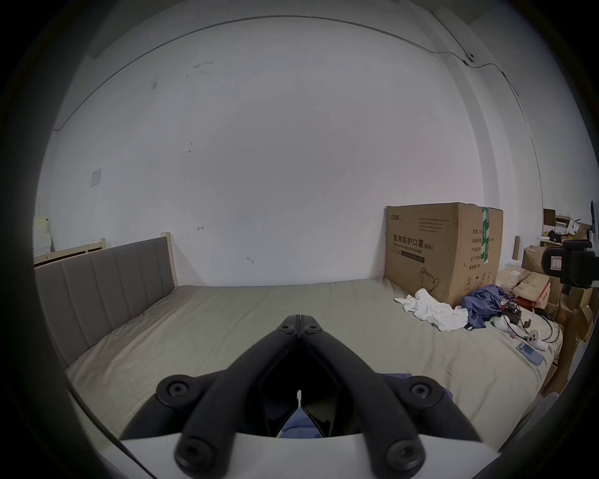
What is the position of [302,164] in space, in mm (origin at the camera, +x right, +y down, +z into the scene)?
(15, -483, 1057)

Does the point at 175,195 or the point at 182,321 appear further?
the point at 175,195

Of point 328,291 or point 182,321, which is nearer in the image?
point 182,321

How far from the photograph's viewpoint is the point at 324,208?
1.104 meters

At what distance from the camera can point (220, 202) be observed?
1.053 meters

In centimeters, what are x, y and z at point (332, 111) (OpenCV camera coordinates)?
(22.4, -90.2, 101.4)

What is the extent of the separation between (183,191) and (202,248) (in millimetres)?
421

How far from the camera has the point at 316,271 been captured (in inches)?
45.35

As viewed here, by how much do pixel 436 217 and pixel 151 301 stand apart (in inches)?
61.51

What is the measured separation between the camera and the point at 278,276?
1.139 metres

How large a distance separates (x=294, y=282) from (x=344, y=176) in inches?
30.49

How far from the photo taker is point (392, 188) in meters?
1.114

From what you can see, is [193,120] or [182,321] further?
[193,120]

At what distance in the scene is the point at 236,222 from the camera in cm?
107.7

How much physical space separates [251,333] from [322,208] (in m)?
0.822

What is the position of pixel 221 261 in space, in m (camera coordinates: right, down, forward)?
(-0.522, 0.140, 1.100)

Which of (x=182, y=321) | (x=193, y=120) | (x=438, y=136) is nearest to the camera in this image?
(x=182, y=321)

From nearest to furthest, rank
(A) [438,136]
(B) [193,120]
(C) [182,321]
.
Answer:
(C) [182,321] → (B) [193,120] → (A) [438,136]

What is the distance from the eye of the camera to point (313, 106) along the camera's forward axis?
1.002 meters

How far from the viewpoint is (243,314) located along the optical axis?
2.435ft

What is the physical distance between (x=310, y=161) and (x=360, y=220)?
507mm

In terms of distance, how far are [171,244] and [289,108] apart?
126.1 centimetres

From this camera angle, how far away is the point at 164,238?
97.2 centimetres
